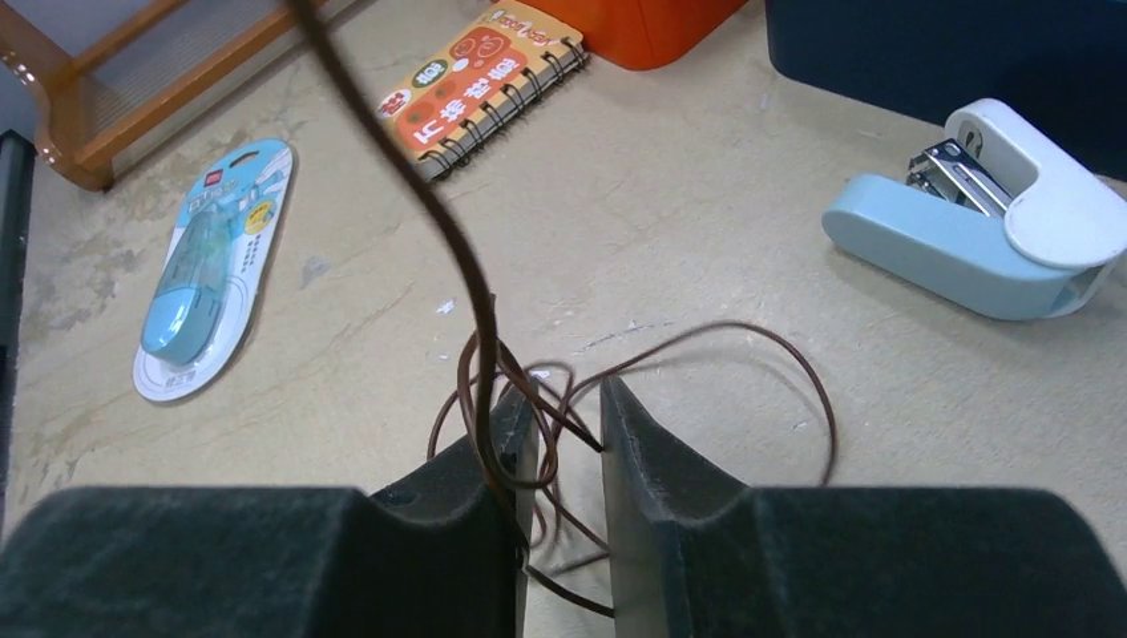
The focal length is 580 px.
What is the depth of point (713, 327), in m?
0.19
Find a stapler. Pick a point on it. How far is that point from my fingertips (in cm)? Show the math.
Where the fingertips would meet: pixel (568, 387), depth ≈ 15.0 cm
Stapler: pixel (1000, 229), depth ≈ 14.8 cm
Ahead = object depth - fingertip depth = 14.8 - 15.0 = -0.2 cm
Right of the fingertips ≈ 11.2 cm
Down from the fingertips ≈ -4.1 cm
Straight-line distance = sqrt(ahead^2 + right^2 + down^2) = sqrt((-0.2)^2 + 11.2^2 + (-4.1)^2) = 11.9 cm
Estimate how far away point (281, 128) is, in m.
0.35
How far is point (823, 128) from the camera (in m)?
0.21
